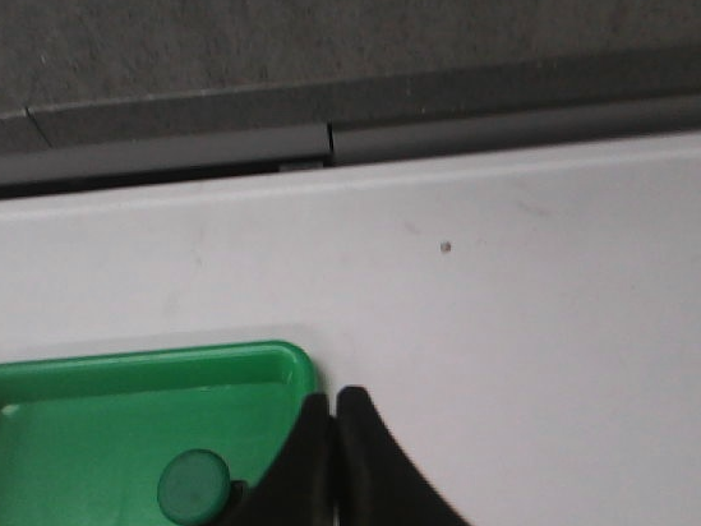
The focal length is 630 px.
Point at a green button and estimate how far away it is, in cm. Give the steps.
Pixel: (195, 483)
Endpoints: (169, 463), (219, 513)
Apparent size = sqrt((219 - 169)^2 + (513 - 463)^2) = 71 px
Actual size ≈ 3.7 cm
Depth = focal length * actual size / apparent size = 630 * 3.7 / 71 = 32.8 cm
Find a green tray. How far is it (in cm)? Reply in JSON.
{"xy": [45, 502], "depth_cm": 40.8}
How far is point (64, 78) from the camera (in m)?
0.502
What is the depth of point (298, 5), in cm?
52.5
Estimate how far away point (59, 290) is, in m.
0.507
